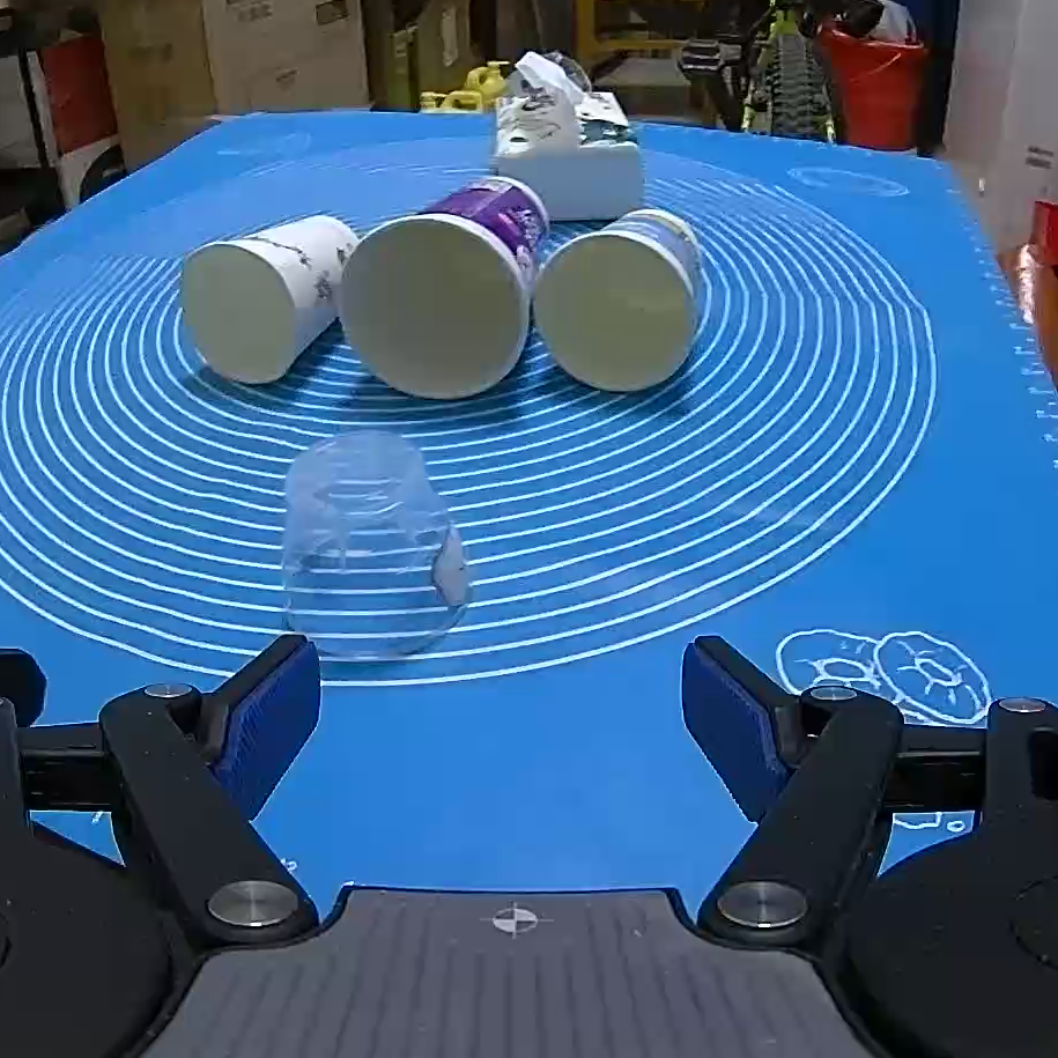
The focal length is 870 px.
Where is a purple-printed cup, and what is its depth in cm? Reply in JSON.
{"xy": [436, 286], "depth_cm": 34.4}
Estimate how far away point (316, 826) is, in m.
0.211
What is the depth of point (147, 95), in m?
1.170
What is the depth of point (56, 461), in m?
0.345
